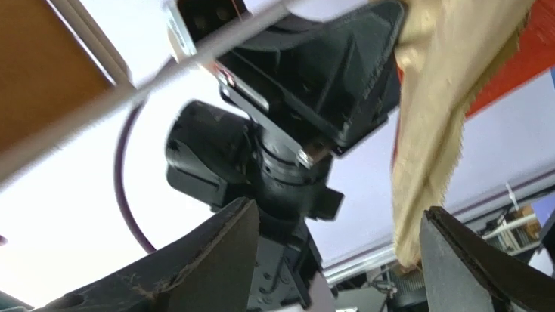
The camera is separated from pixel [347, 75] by 268 mm.
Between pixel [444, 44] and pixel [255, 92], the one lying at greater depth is pixel [255, 92].
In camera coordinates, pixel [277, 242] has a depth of 366 mm.
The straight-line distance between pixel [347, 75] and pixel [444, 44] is 85 mm.
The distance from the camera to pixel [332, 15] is 548 mm.
